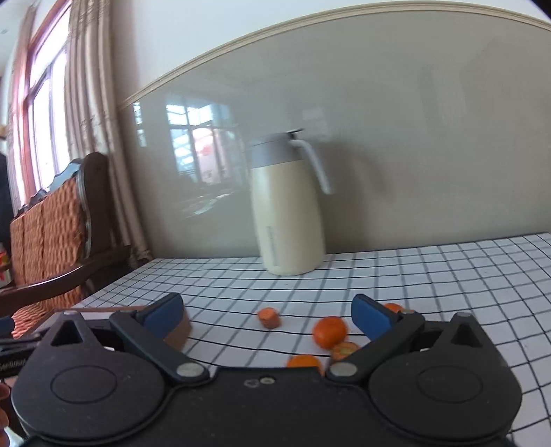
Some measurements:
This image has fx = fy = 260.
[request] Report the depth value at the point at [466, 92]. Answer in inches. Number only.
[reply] 15.7
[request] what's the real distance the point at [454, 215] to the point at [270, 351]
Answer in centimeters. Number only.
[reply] 47.4
